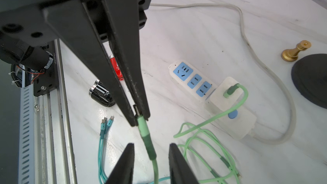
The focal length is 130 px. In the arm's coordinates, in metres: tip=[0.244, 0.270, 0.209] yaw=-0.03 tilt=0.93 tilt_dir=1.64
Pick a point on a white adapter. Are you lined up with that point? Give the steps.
White adapter: at (224, 100)
Where the gripper would land if lowered straight down: (152, 152)
Gap right in the picture ≈ 0.102 m
Gap up in the picture ≈ 0.068 m
Picture right, in the arm's axes = (cos(yaw), sin(yaw)) = (cos(-0.03), sin(-0.03)) = (1.000, -0.030)
Picture up, in the arm's axes = (-sin(yaw), cos(yaw)) = (0.030, 1.000)
Move = gap right × picture right + gap up × picture up = 0.102 × (1.000, -0.030) + 0.068 × (0.030, 1.000) = (0.104, 0.065) m
New position = tip + move = (0.244, 0.270) + (0.104, 0.065) = (0.348, 0.335) m
Length of the move = √(0.104² + 0.065²) = 0.123 m
Lined up (within 0.02 m)? 0.123 ≥ 0.02, so no
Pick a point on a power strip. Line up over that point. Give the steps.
Power strip: at (193, 82)
Where the gripper would land if lowered straight down: (152, 152)
Gap right in the picture ≈ 0.068 m
Gap up in the picture ≈ 0.125 m
Picture right, in the arm's axes = (cos(yaw), sin(yaw)) = (cos(-0.03), sin(-0.03)) = (1.000, -0.030)
Picture up, in the arm's axes = (-sin(yaw), cos(yaw)) = (0.030, 1.000)
Move = gap right × picture right + gap up × picture up = 0.068 × (1.000, -0.030) + 0.125 × (0.030, 1.000) = (0.072, 0.123) m
New position = tip + move = (0.244, 0.270) + (0.072, 0.123) = (0.316, 0.393) m
Length of the move = √(0.072² + 0.123²) = 0.143 m
Lined up to begin with (within 0.02 m)? 0.143 ≥ 0.02, so no
